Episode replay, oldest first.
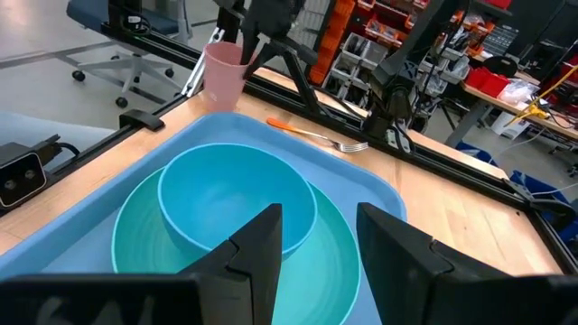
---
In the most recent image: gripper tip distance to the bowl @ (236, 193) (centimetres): 22.2
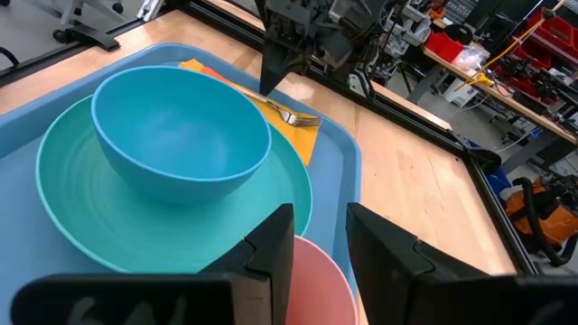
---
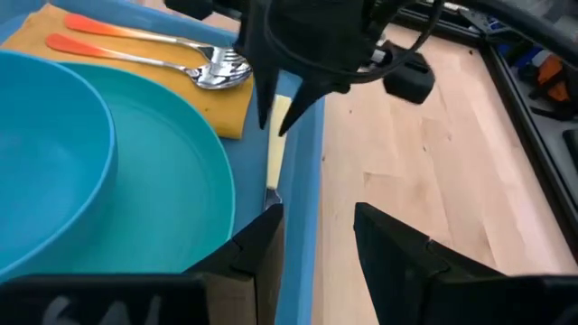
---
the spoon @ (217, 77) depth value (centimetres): 30.2
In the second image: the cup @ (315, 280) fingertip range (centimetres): 8.7
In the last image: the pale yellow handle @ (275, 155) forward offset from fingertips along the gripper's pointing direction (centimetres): 18.1
